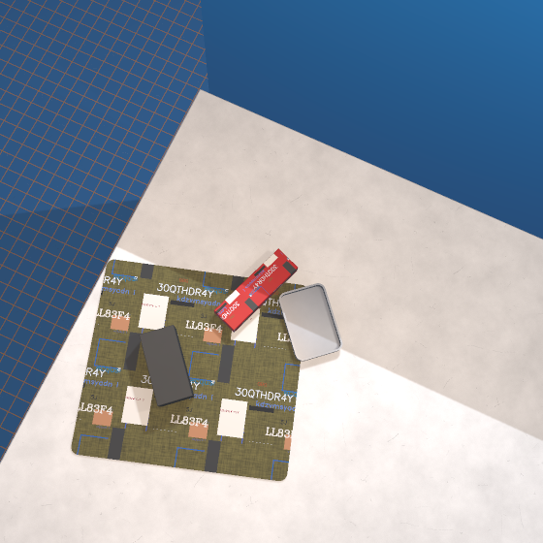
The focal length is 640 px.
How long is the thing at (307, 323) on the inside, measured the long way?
around 4.3 inches
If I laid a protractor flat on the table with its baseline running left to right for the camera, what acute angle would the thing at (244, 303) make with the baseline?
around 45°
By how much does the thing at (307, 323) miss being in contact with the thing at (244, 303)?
around 0.4 inches
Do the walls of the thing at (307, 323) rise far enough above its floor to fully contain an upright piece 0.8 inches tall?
nope
